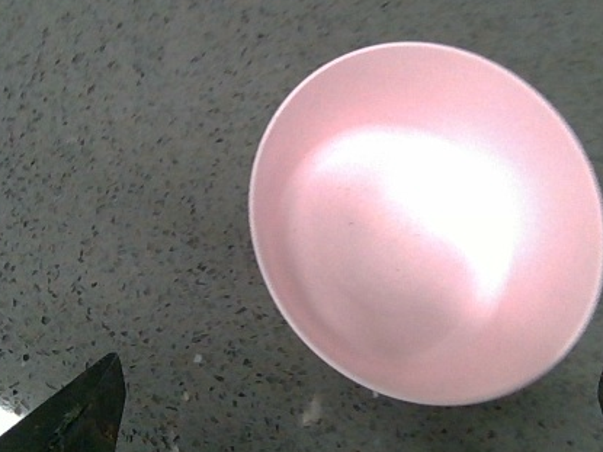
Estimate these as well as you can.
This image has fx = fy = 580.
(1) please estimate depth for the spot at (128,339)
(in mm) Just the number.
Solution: 197
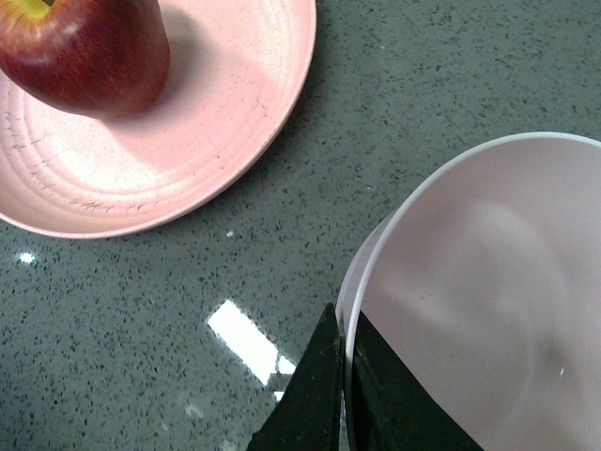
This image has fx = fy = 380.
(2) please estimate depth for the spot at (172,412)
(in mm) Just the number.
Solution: 180
